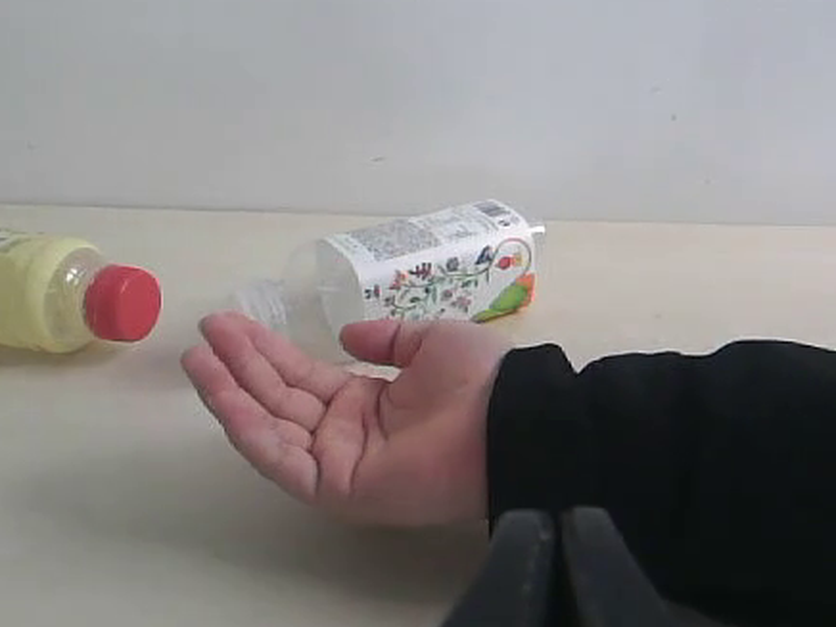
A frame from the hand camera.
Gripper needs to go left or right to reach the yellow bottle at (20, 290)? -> left
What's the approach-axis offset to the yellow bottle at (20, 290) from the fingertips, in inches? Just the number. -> 13.7
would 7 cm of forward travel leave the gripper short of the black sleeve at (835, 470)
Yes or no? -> yes
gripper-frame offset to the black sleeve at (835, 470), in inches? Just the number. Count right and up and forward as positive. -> (3.5, -2.8, 6.0)
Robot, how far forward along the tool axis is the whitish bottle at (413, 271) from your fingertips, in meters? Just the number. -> 0.367
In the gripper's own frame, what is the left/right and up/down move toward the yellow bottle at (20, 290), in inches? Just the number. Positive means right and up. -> (-10.1, -3.1)
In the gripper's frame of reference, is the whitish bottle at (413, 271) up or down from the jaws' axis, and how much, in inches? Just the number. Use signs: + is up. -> -3.0
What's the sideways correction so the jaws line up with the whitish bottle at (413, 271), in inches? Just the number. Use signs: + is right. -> -2.6
